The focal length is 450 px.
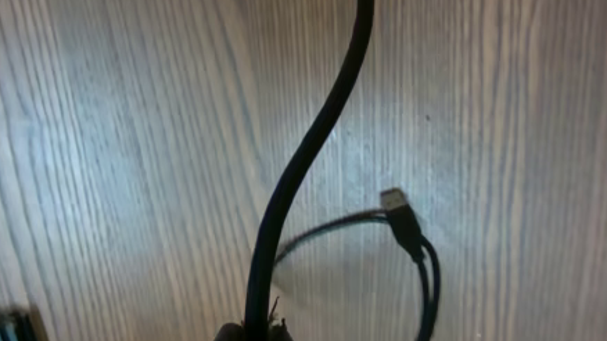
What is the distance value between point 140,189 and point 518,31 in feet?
0.828

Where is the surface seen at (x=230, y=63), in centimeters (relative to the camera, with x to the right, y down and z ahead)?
(-4.5, -6.5, 27.5)

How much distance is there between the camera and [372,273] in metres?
0.315

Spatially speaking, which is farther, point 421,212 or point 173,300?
point 173,300

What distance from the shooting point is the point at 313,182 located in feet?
0.973

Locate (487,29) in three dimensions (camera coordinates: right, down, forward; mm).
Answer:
(104, -80, 269)

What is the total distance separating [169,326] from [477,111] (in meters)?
0.263

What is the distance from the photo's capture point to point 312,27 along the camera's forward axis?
0.883ft

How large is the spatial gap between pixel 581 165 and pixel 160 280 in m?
0.289

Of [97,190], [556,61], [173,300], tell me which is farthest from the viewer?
[173,300]

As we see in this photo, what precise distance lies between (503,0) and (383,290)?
19.5cm

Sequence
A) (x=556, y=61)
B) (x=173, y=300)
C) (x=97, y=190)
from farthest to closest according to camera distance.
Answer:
(x=173, y=300) > (x=97, y=190) > (x=556, y=61)

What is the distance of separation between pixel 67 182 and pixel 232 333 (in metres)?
0.266

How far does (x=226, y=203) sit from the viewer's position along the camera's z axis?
0.302m

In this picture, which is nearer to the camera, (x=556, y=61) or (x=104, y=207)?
(x=556, y=61)

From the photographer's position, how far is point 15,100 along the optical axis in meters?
0.284

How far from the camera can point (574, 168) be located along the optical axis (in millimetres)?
291

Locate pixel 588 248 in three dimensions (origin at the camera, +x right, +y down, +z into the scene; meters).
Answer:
(0.184, 0.051, 0.306)

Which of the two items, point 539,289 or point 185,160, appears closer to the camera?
point 185,160

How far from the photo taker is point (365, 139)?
288 mm

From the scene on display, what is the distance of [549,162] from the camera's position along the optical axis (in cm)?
29.0

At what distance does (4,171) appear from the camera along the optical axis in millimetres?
299

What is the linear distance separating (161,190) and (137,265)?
63 millimetres
